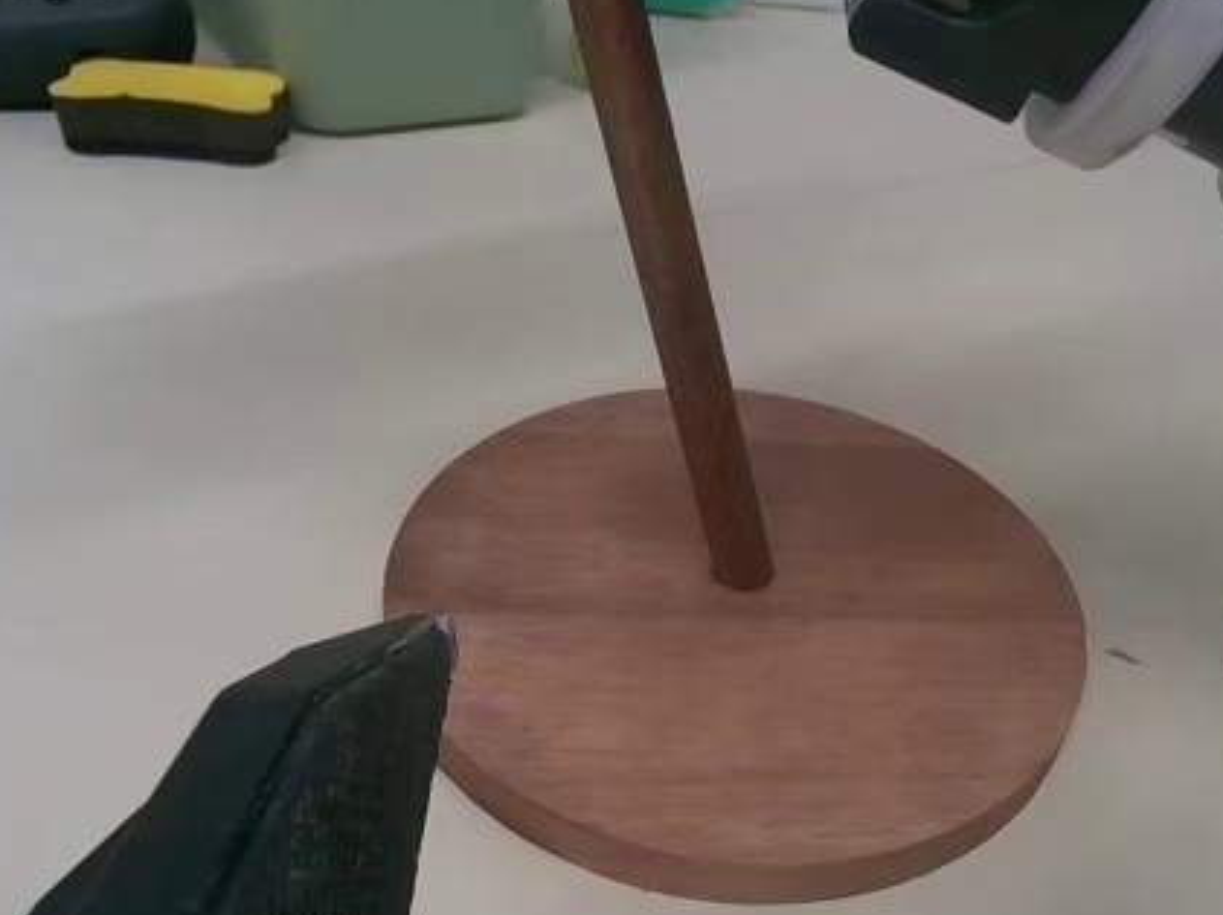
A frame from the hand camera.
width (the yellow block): 0.032 m
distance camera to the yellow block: 0.382 m
